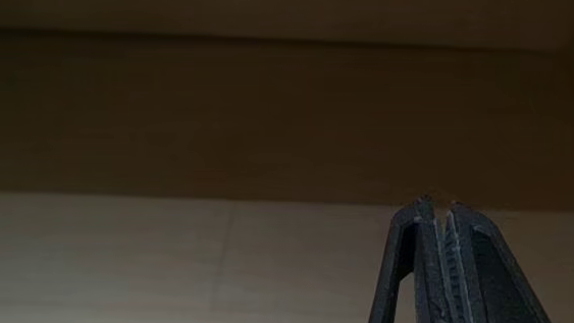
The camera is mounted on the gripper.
What depth would a depth sensor at the camera report for the surface at (520, 196)? Give it in centimeters. No need to be exact.

Around 95 cm.

What depth does the camera see the surface at (318, 35) at? Give it in centimeters. No need to be exact.

It's about 122 cm away.

Give me the range from the camera to the surface at (452, 175). Give it in centimeters. No need to be exact.

The surface at (452, 175) sits about 100 cm away.

distance from camera to the surface at (91, 121)? Give it in centimeters. No need to be exact.

114 cm, roughly.

60 cm: is the surface at (129, 14) farther than that from the camera? Reply YES or NO.

YES

